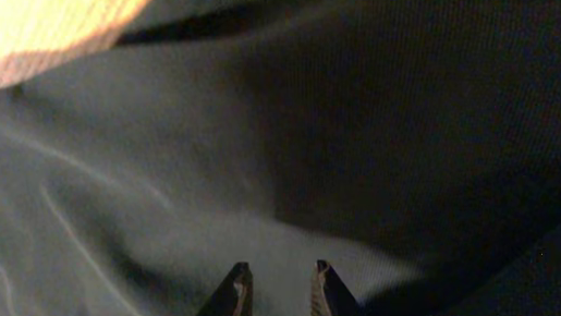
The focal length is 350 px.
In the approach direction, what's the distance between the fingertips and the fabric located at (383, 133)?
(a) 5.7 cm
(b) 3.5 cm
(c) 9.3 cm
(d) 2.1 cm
d
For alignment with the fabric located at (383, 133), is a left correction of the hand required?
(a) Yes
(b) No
b
